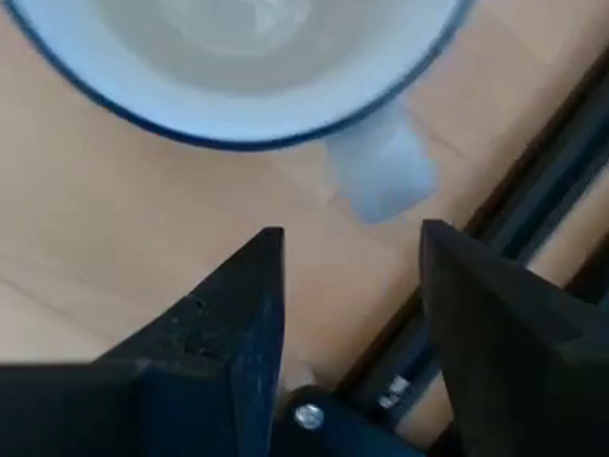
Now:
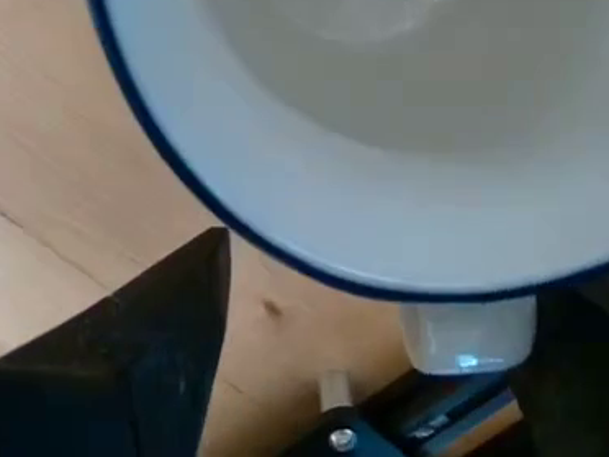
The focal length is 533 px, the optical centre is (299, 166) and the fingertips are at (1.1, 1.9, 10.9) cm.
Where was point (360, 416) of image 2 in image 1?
[327, 395]
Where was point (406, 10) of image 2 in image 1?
[295, 9]
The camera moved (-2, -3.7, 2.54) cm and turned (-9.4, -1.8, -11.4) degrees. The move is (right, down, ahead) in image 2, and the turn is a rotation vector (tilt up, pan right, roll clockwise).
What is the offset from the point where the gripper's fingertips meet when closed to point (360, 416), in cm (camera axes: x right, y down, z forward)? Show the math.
Match in image 1: (327, 395)
Lens distortion: small
Corrected for the turn = (327, 395) rotated by (9.4, 1.8, 11.4) degrees = (307, 301)
Parallax in y = 301 - 416 = -115 px
Pixels from centre = 301 - 166 = 135 px
Depth = (focal length * move down - pixels from centre * move ahead) / parallax = (533 * (-3.7) - 135 * 2.54) / (-115) = (-1972.1 - 342.9) / (-115) = -2315 / (-115) = 20.1 cm
Right of the camera = (x - centre x) * depth / focal length = (360 - 299) * 20.1 / 533 = 2.3 cm
Down from the camera = (y - centre y) * depth / focal length = (416 - 166) * 20.1 / 533 = 9.4 cm
Offset = (right, down, depth) - fingertips = (2.3, 9.4, 20.1) - (1.1, 1.9, 10.9) = (1.2, 7.5, 9.2) cm
Between the fingers? no
